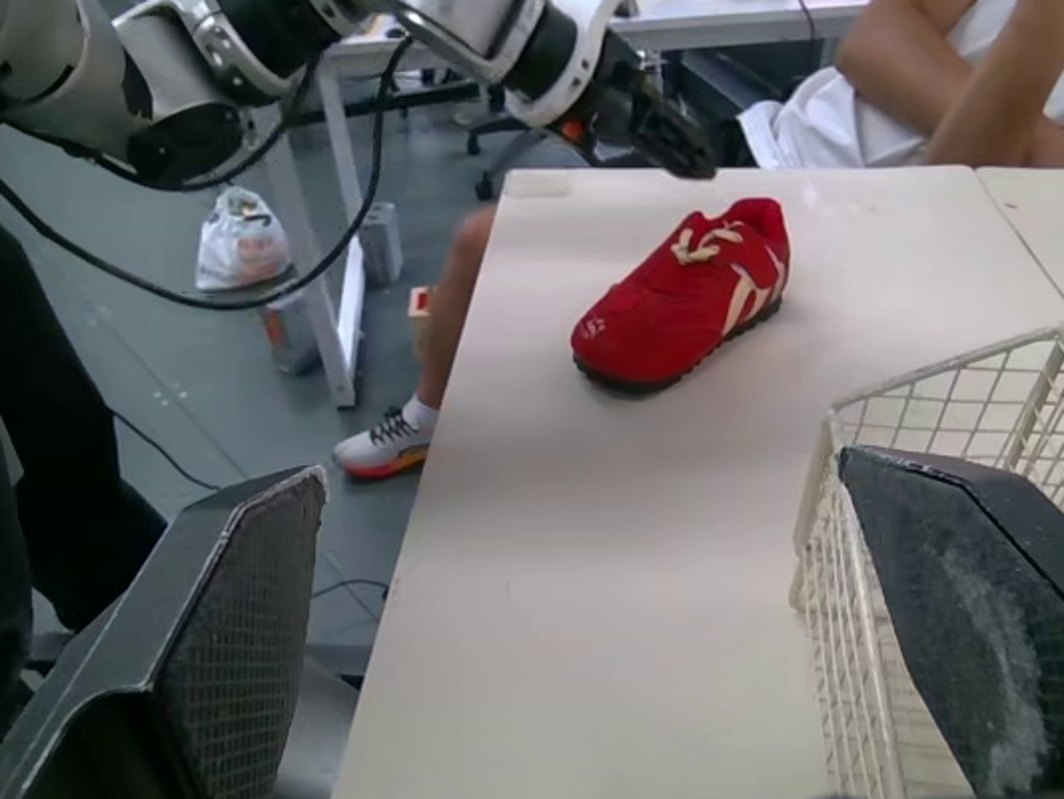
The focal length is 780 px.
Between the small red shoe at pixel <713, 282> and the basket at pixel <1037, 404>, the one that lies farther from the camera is the small red shoe.
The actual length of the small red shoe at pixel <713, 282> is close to 15cm.
